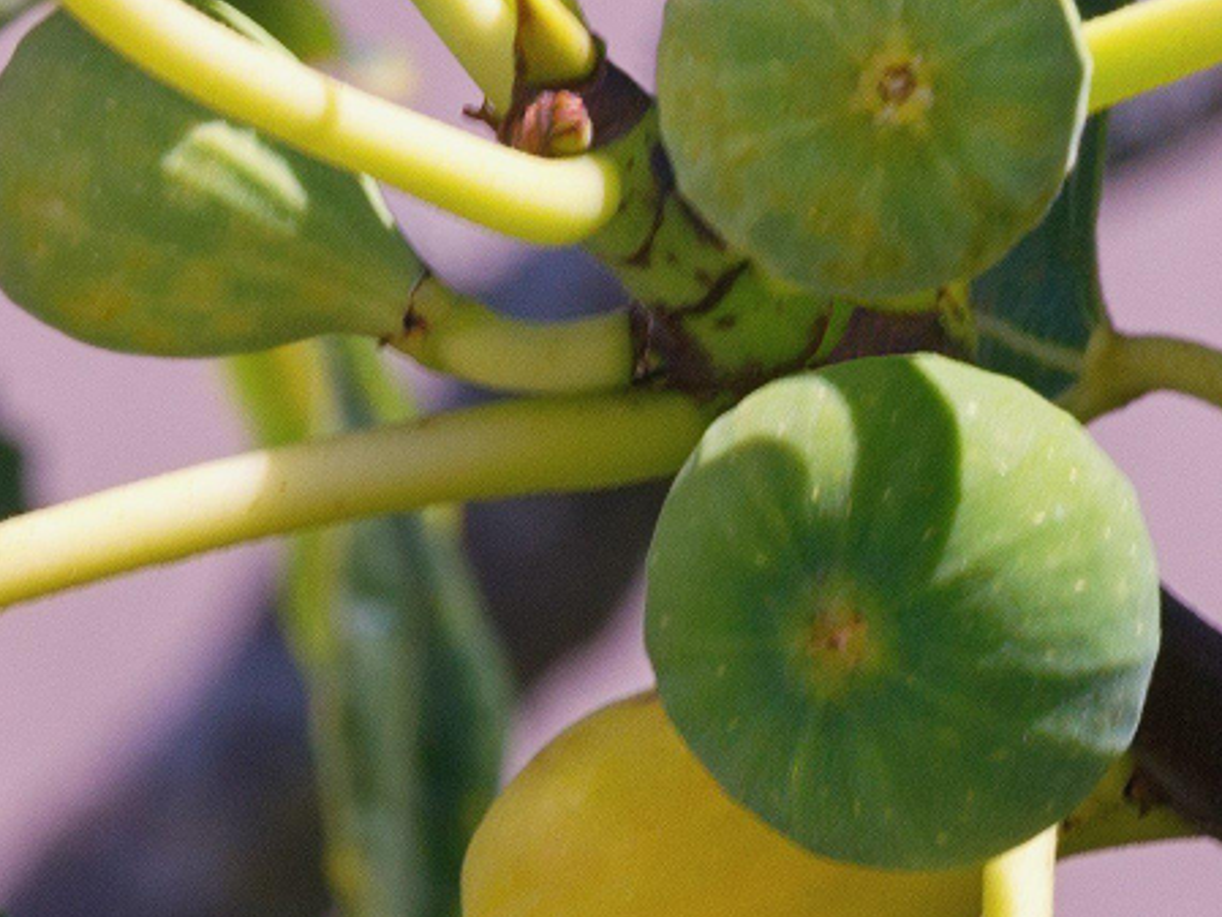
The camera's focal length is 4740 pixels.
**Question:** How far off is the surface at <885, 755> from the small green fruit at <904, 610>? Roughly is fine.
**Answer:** 1 cm

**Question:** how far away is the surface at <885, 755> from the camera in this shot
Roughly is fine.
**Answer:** 33 cm

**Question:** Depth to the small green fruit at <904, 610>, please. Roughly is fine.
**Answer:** 33 cm

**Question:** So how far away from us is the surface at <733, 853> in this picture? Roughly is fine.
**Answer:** 38 cm

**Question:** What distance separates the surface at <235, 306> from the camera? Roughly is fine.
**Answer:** 37 cm

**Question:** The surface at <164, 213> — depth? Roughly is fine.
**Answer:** 37 cm

